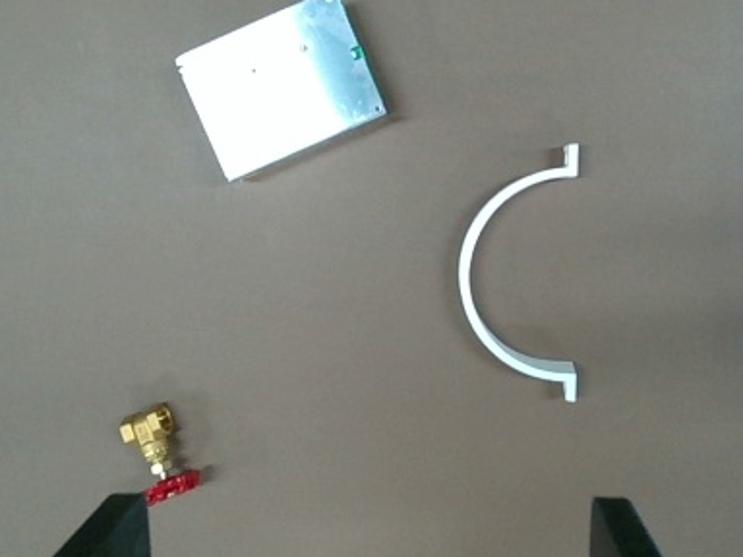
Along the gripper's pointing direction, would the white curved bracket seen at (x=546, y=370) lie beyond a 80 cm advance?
no
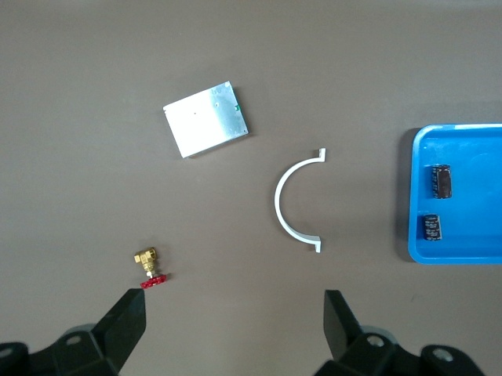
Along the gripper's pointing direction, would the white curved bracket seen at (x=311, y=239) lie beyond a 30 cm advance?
yes
